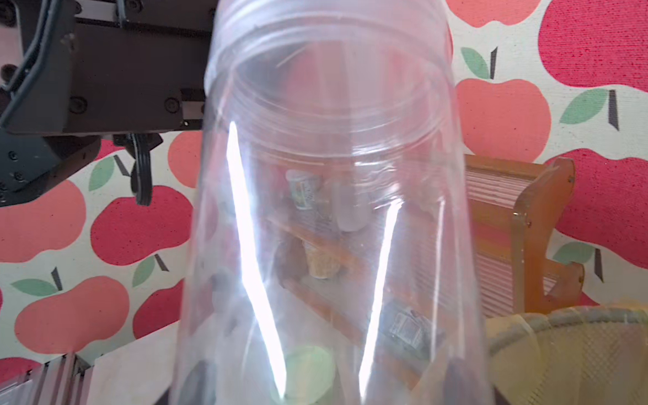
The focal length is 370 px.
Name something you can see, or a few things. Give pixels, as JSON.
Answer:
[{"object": "clear cylinder jar", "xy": [332, 194]}]

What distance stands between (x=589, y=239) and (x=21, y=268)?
3.041 ft

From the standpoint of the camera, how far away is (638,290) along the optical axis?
48.1cm

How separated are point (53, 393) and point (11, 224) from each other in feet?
0.936

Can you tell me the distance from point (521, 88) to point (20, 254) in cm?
87.6

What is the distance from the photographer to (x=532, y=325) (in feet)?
0.793

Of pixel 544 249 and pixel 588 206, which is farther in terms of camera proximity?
pixel 588 206

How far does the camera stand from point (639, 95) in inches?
16.02

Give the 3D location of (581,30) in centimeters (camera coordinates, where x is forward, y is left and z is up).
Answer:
(43.5, -31.4, 19.6)

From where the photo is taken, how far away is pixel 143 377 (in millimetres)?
662

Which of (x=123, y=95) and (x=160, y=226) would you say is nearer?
(x=123, y=95)

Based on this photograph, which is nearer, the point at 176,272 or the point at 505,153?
the point at 505,153

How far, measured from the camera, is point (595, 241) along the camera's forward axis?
0.508m

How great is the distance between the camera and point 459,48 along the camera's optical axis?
600 mm

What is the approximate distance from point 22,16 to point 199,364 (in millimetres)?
126

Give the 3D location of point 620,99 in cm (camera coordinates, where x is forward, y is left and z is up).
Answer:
(42.4, -34.7, 11.4)

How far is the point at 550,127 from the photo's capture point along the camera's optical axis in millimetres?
511

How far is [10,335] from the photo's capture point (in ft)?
2.317
